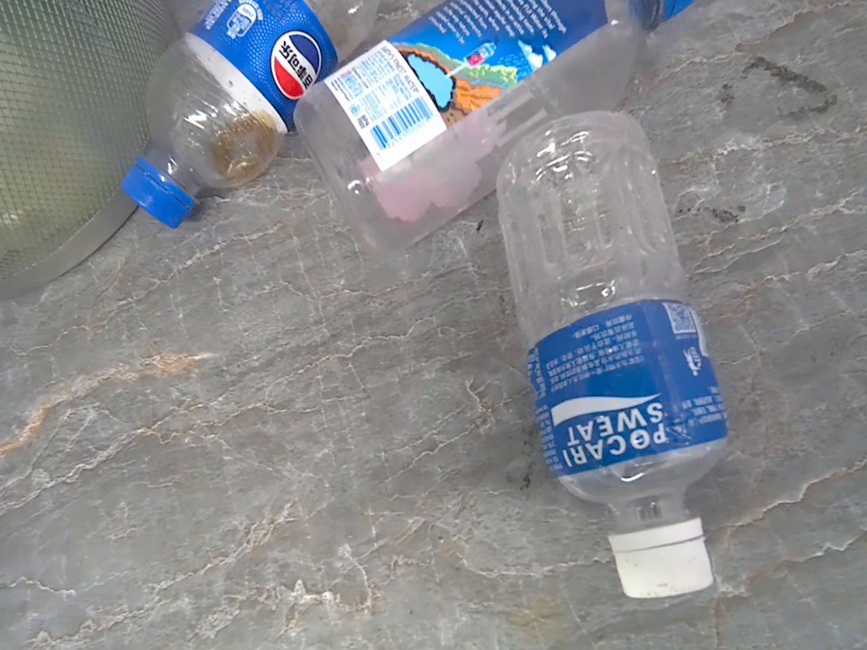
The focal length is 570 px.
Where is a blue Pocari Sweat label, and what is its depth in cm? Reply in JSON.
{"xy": [623, 375], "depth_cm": 18.5}
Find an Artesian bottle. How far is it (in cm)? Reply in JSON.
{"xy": [522, 52], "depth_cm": 21.3}
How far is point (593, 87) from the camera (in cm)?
22.9
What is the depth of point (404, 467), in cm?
25.3
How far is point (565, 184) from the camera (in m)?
0.204
